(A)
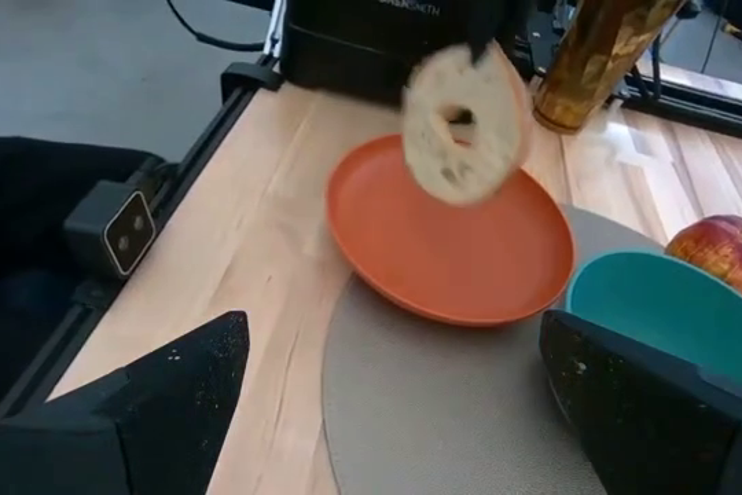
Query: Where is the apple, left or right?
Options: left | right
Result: right
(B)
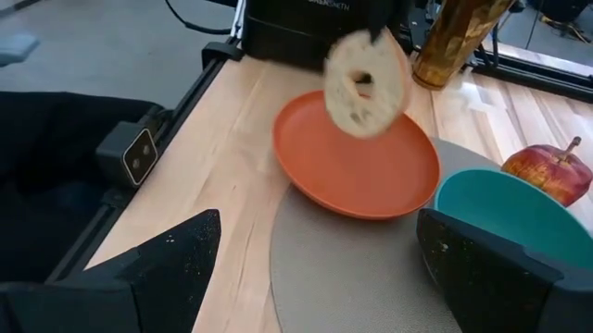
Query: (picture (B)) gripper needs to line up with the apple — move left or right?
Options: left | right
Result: right
